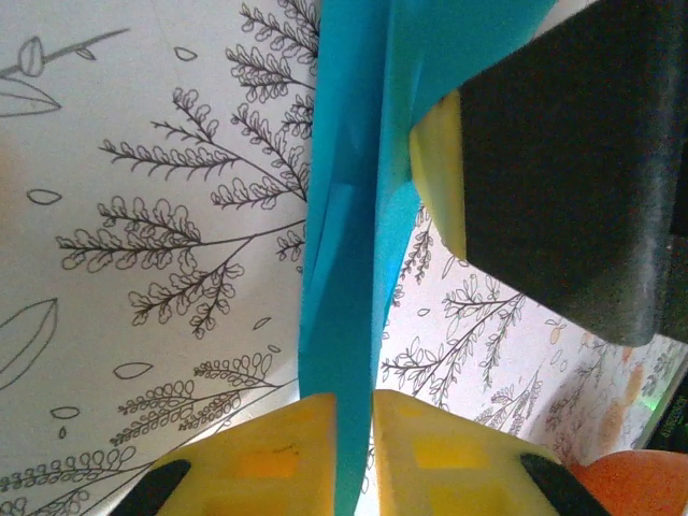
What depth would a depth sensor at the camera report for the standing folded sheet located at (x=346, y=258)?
11.4 cm
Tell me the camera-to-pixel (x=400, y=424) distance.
7.4 cm
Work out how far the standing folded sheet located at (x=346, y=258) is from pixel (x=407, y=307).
3.2 cm
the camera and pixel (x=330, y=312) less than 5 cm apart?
No
